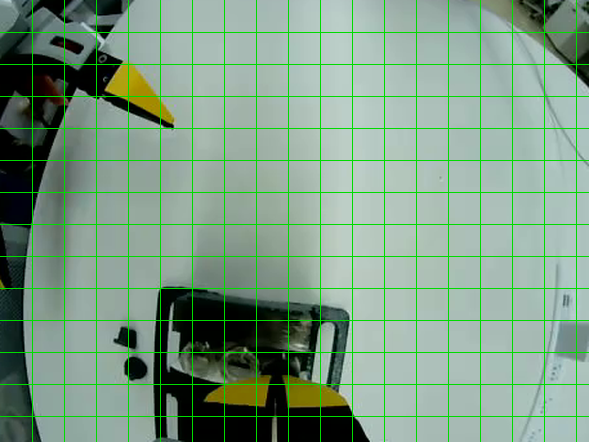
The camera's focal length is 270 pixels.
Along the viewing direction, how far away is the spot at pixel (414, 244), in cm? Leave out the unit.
19.4
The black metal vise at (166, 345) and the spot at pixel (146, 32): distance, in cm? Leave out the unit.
34.7
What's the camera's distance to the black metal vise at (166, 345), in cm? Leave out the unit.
16.8
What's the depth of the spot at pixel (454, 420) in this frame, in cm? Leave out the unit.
16.2
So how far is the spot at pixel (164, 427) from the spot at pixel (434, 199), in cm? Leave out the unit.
28.5
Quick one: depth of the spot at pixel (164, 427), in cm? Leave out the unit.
15.1
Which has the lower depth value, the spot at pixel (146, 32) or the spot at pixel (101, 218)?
spot at pixel (101, 218)
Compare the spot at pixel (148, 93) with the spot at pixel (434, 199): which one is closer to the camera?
spot at pixel (148, 93)
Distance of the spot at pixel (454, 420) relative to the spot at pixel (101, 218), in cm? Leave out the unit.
35.8
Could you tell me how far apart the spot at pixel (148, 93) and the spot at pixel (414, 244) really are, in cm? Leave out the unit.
20.2
